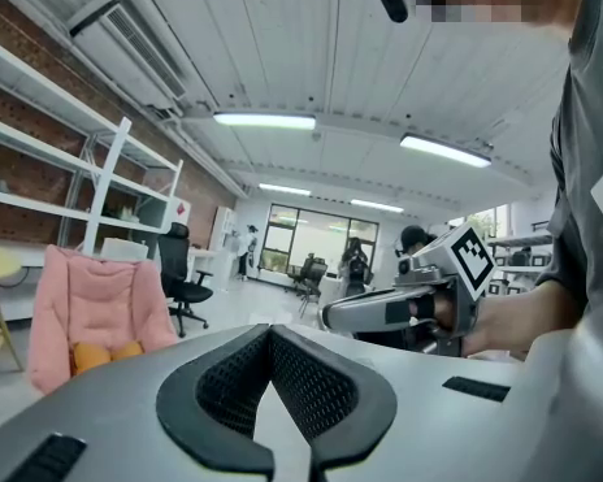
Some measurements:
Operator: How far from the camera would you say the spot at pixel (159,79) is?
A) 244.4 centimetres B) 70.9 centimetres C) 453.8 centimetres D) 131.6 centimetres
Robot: D
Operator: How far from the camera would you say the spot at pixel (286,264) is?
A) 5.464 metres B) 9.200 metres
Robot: A
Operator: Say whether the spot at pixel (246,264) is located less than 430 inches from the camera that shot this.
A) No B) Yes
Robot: B
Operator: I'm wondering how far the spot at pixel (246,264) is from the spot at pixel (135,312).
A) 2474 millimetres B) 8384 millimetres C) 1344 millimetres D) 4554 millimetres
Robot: D
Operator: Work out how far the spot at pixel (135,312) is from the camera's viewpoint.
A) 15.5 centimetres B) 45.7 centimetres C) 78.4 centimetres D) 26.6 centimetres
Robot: C
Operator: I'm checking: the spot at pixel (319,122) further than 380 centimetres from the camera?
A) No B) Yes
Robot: A
